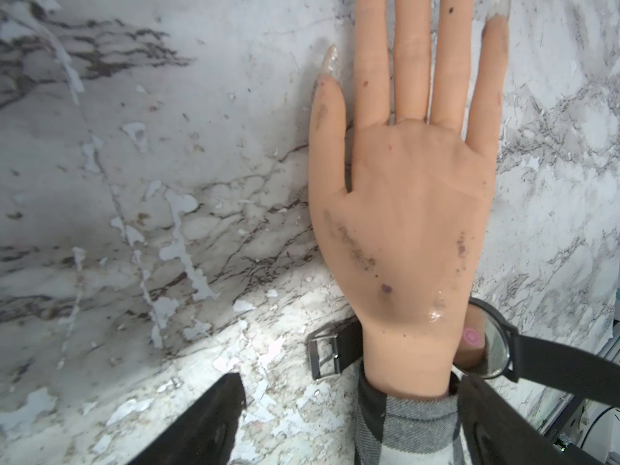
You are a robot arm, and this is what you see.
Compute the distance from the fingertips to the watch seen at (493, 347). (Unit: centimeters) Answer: Approximately 11.3 cm.
